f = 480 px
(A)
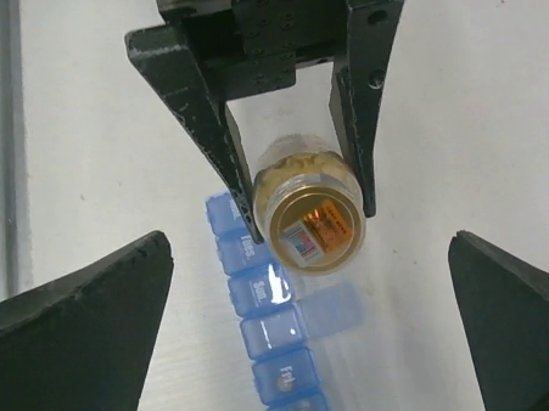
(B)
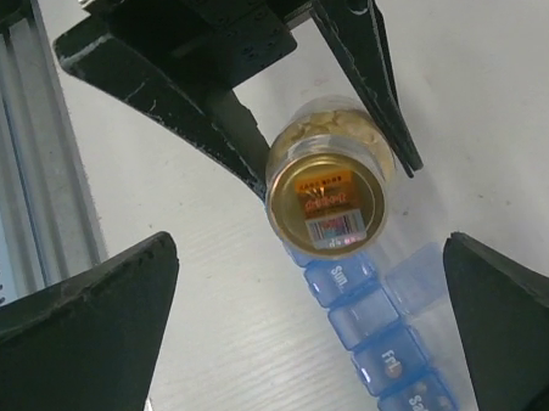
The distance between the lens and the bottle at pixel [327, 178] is 14.9 centimeters.
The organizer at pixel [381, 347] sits 27.1 centimeters from the camera.
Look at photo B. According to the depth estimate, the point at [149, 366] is 12.9 centimeters from the camera.
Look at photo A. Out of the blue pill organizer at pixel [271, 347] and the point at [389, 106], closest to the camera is the blue pill organizer at pixel [271, 347].
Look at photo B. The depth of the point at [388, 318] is 27.5 centimeters.
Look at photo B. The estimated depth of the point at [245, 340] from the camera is 32.4 centimeters.
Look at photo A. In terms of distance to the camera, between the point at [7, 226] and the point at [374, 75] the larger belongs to the point at [7, 226].
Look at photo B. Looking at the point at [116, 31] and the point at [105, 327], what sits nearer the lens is the point at [105, 327].
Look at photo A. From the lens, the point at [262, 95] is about 37.6 centimeters away.
